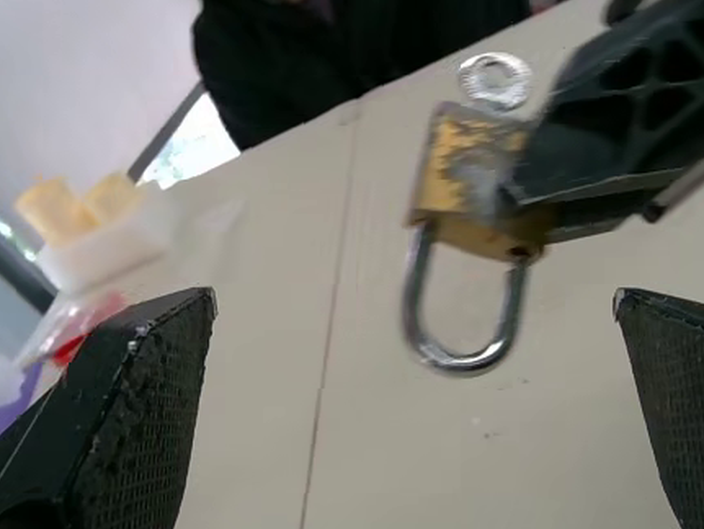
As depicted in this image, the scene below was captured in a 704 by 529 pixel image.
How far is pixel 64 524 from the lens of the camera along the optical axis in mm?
58

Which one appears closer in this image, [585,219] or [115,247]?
[585,219]

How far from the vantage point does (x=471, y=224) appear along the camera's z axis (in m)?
0.103

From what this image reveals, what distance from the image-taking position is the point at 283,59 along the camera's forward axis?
34.25 inches

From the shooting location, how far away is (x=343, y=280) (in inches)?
17.73

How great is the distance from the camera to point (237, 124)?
92.1 cm

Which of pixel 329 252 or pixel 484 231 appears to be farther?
pixel 329 252

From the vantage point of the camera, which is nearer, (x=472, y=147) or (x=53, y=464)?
(x=53, y=464)

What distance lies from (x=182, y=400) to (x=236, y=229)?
0.546m

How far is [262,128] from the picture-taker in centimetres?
91.4

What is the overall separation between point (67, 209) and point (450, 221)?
0.621m

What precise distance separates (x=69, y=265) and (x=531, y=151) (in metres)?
0.628

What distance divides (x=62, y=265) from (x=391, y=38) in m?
0.499

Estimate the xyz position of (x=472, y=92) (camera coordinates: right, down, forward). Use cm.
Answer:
(2.4, -3.4, 12.4)

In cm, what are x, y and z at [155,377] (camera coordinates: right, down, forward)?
(-2.3, 1.3, 7.7)

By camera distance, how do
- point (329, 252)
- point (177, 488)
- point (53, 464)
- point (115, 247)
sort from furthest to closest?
point (115, 247) → point (329, 252) → point (177, 488) → point (53, 464)

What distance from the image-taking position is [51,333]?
1.991 ft

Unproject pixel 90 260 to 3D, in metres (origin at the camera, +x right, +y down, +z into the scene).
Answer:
(-0.262, -0.004, 0.646)

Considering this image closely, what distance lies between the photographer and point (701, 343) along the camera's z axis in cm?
7.9

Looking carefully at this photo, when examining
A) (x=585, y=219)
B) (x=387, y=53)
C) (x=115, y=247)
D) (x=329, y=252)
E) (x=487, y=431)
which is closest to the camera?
(x=585, y=219)

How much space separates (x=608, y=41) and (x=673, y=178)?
2.8cm

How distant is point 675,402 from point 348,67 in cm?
83.5

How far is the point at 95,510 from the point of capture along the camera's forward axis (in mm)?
62
